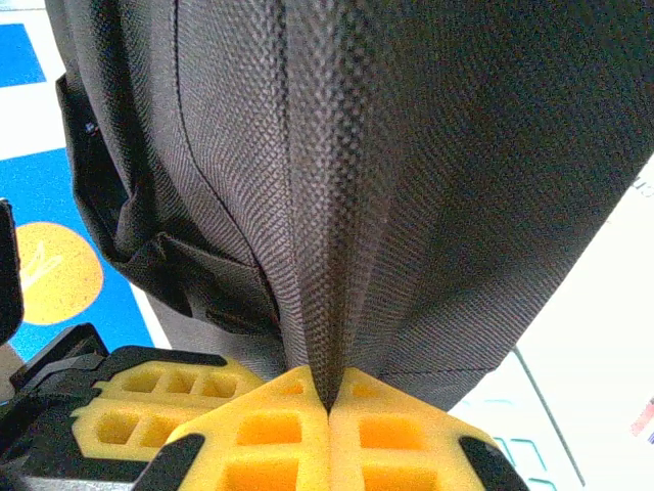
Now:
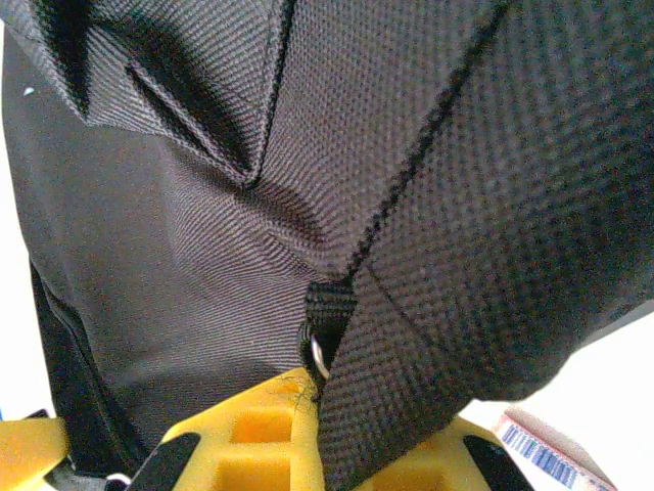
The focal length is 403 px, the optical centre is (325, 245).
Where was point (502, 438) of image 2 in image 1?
[650, 439]
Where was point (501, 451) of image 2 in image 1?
on the gripper
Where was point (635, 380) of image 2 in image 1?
out of view
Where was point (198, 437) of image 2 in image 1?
on the gripper
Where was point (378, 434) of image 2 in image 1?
on the gripper
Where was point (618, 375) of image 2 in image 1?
out of view
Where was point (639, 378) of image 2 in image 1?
out of view
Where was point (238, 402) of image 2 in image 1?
on the gripper
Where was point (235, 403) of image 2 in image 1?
on the gripper
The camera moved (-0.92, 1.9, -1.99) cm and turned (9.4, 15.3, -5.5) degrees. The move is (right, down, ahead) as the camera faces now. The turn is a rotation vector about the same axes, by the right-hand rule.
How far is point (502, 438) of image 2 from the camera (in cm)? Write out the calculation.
In image 1: (650, 439)
Lens distortion: small
Corrected for the turn = (650, 439) rotated by (-9.4, -15.3, 5.5) degrees = (501, 513)
Disparity in y = 513 − 438 = 75 px
Pixels from centre = 513 − 245 = 268 px
Depth = (focal length × move down − pixels from centre × move ahead) / disparity = (403 × 1.9 − 268 × (-1.99)) / 75 = (765.7 − (-533.32)) / 75 = 1299.02 / 75 = 17.3 cm
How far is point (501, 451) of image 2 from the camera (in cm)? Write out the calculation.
In image 1: it moves with the camera, so can't triangulate
Depth by eye ≈ 6.0 cm
